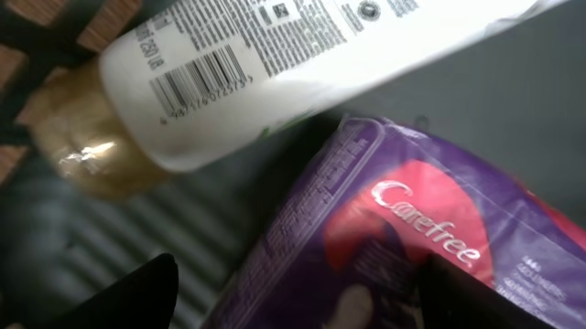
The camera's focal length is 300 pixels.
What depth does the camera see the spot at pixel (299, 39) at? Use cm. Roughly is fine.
9 centimeters
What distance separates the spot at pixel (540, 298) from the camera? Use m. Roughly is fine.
0.08 meters
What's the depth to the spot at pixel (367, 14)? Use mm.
93 millimeters
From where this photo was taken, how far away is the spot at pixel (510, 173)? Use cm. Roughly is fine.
14 centimeters
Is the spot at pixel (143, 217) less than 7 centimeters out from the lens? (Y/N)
N
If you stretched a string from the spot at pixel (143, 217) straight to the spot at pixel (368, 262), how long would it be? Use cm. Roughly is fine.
11 centimeters
